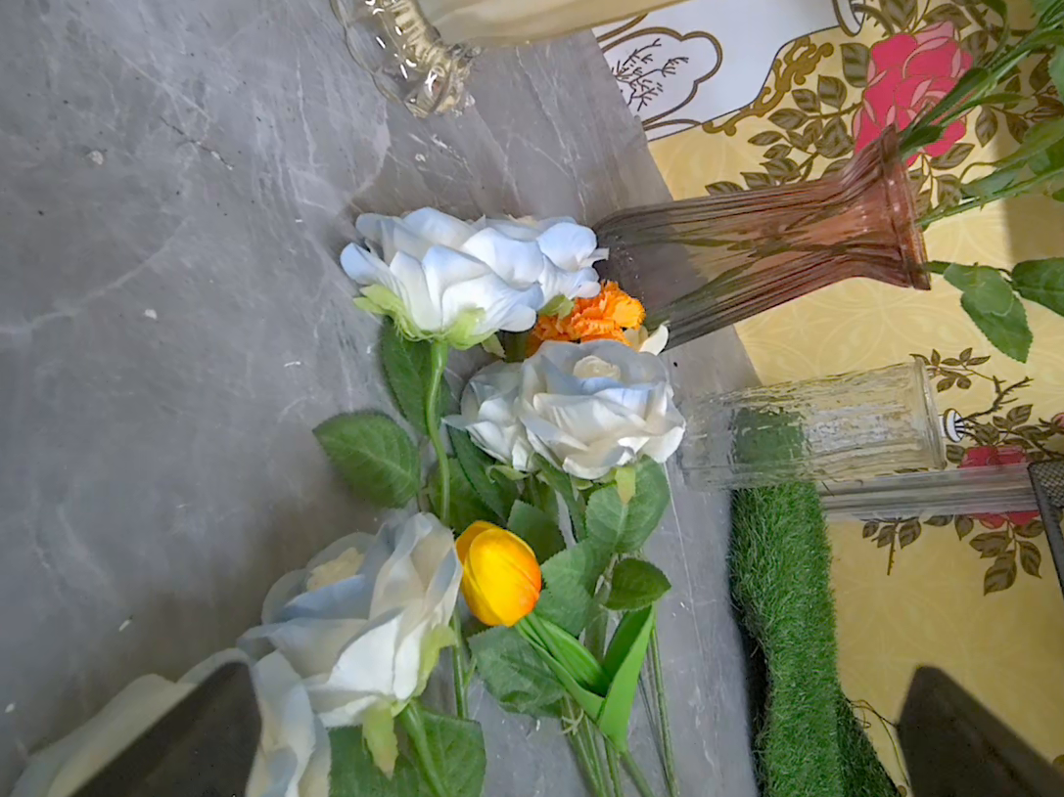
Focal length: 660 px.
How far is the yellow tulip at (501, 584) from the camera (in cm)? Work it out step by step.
True span ≈ 4.1 cm
Edges: (494, 525), (506, 625)
Span in pixels = √((506 − 494)² + (625 − 525)²) = 101 px
Depth = focal length × true span / span in pixels = 660 × 4.1 / 101 = 26.8 cm
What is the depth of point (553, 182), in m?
0.472
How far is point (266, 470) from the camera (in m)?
0.243
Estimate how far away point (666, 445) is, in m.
0.290
